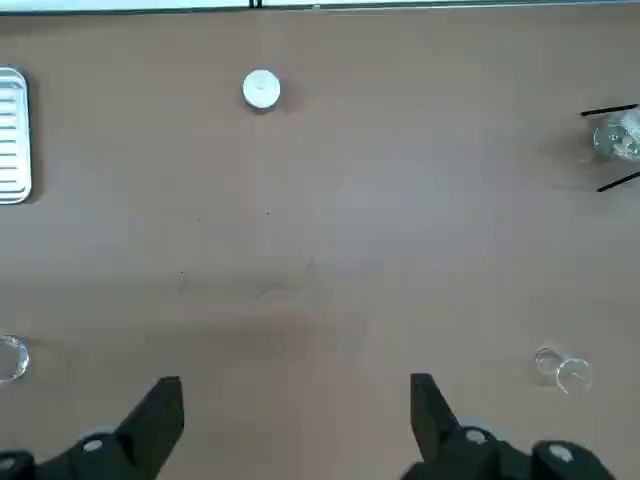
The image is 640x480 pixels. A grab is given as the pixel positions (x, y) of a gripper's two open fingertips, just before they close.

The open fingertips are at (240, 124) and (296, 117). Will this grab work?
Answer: No

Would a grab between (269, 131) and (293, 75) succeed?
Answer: No

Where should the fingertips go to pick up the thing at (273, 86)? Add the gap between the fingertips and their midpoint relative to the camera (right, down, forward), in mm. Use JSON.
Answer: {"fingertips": [[242, 105], [286, 86]], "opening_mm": 70, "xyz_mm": [-82, -212, 562]}

